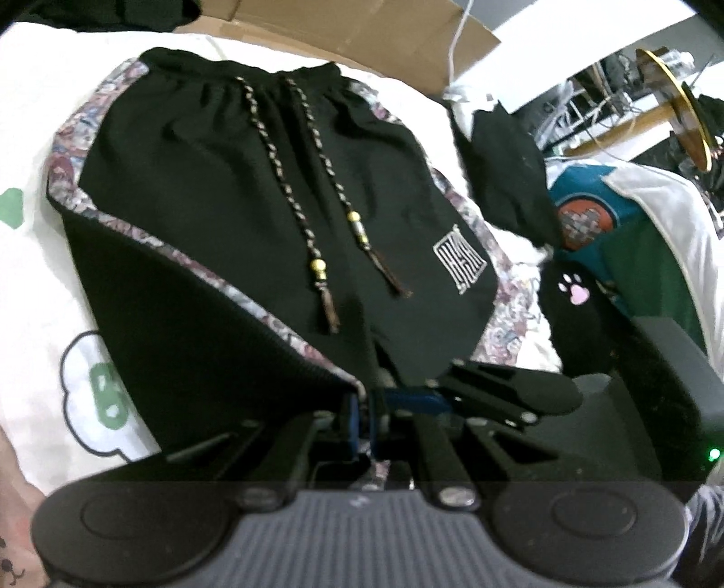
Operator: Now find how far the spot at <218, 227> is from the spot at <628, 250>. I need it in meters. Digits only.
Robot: 0.722
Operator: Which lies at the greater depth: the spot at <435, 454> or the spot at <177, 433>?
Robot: spot at <177, 433>
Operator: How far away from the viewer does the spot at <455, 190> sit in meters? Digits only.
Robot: 0.448
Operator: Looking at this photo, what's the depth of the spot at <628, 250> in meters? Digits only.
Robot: 0.516
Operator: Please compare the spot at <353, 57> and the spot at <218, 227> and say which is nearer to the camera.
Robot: spot at <218, 227>
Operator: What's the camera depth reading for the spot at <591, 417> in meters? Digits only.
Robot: 0.130
